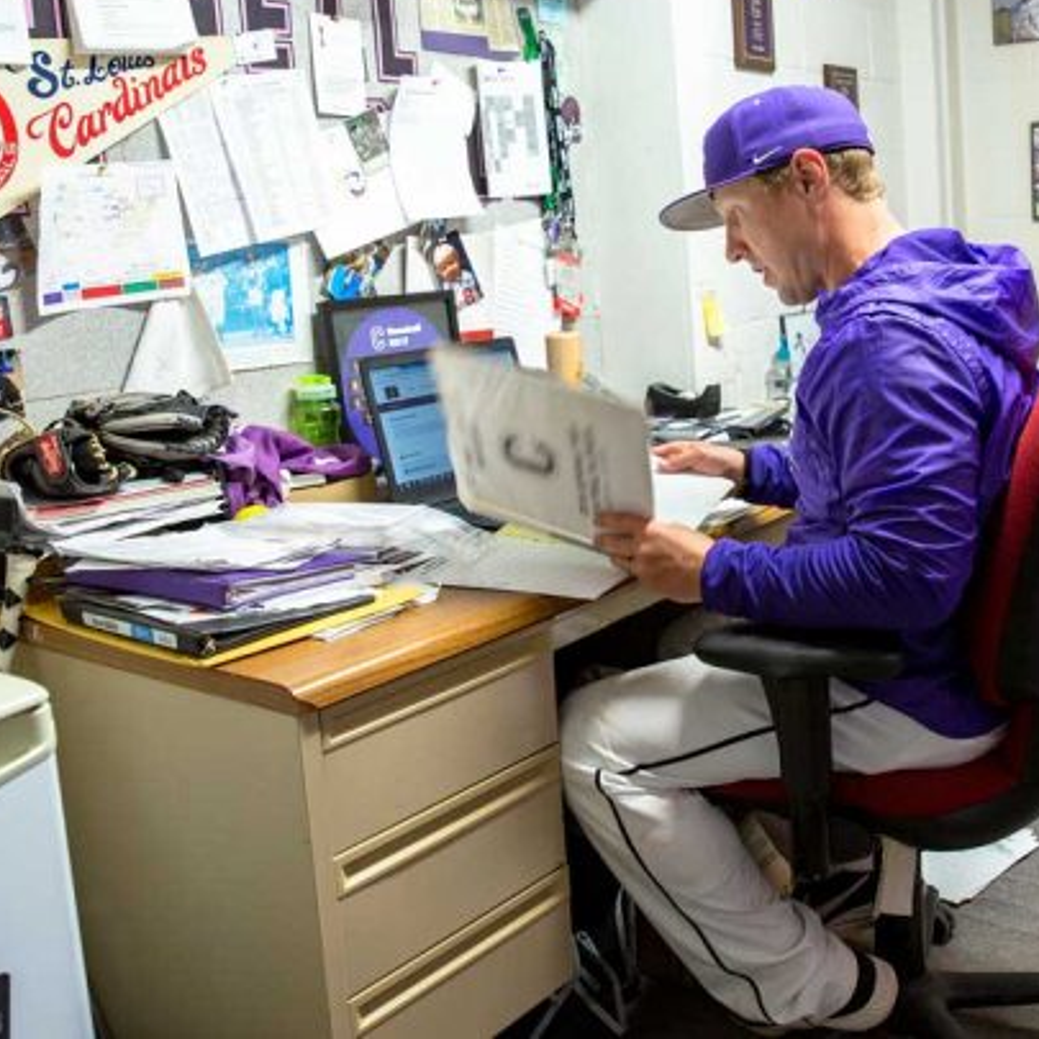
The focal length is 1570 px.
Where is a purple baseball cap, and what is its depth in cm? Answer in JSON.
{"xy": [765, 144], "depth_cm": 161.8}
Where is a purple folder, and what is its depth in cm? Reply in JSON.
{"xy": [221, 581], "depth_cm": 147.4}
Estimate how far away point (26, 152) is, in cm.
179.3
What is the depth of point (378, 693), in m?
1.415
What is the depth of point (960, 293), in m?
1.450
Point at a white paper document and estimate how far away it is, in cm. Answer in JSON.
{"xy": [540, 447], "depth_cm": 146.9}
